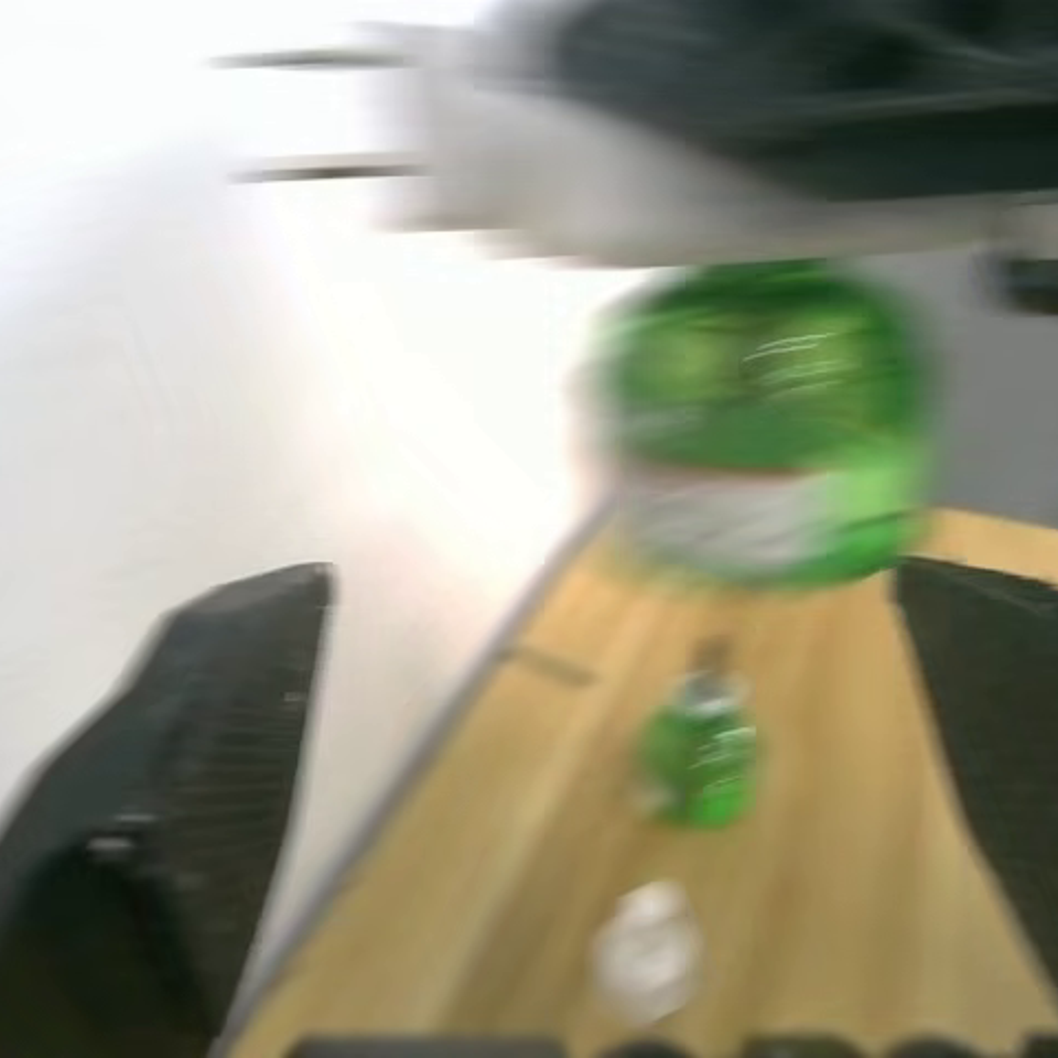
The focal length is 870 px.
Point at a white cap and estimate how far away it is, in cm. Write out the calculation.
Location: (644, 951)
Opposite edges: (594, 953), (699, 953)
Size in pixels = 699 - 594 = 105 px
Real size ≈ 3.3 cm
Distance = focal length * real size / size in pixels = 870 * 3.3 / 105 = 27.3 cm
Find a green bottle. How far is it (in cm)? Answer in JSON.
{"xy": [765, 422], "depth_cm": 10.1}
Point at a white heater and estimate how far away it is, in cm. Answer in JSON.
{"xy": [721, 186], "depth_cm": 7.6}
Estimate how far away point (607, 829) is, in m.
0.309
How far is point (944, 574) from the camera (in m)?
0.095
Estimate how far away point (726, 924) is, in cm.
27.5
